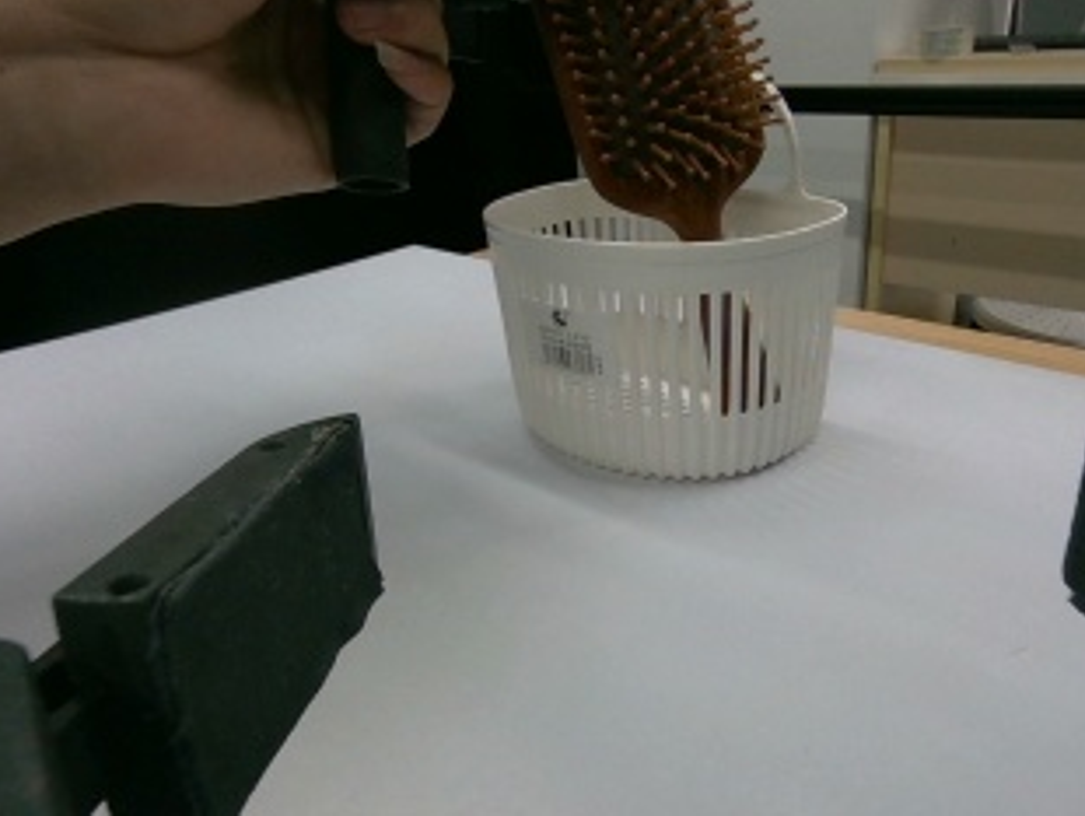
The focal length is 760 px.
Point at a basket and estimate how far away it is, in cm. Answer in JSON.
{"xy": [666, 334], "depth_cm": 28.3}
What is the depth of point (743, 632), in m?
0.234
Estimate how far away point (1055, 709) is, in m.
0.201
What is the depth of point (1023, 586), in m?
0.247
